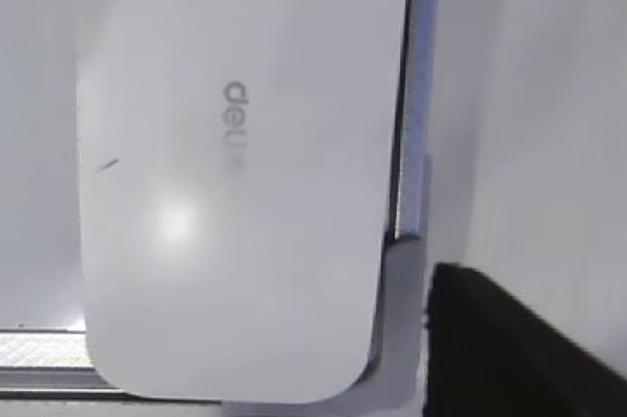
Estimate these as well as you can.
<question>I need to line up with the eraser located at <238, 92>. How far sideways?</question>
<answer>0.010 meters right.</answer>
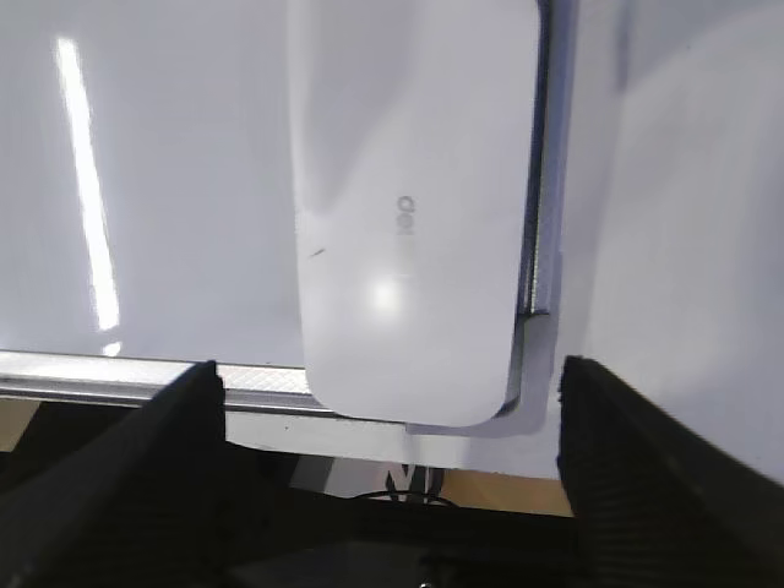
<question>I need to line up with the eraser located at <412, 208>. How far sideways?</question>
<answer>0.007 meters right.</answer>
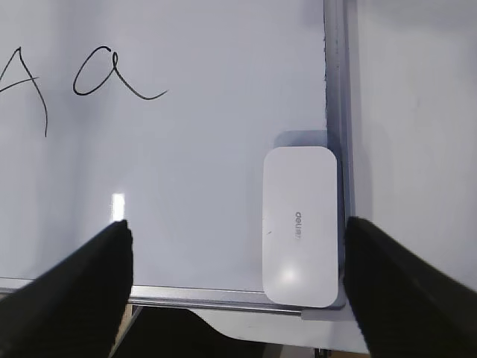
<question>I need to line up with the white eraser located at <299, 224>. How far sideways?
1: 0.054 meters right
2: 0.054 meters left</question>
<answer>1</answer>
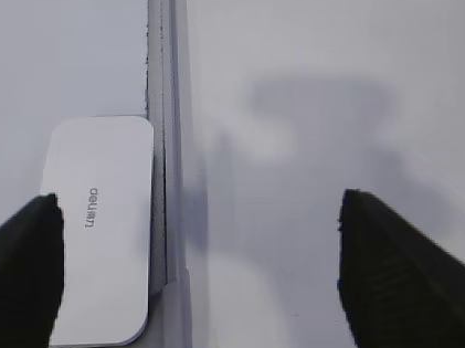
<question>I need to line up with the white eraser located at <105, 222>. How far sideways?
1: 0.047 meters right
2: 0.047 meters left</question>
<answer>2</answer>
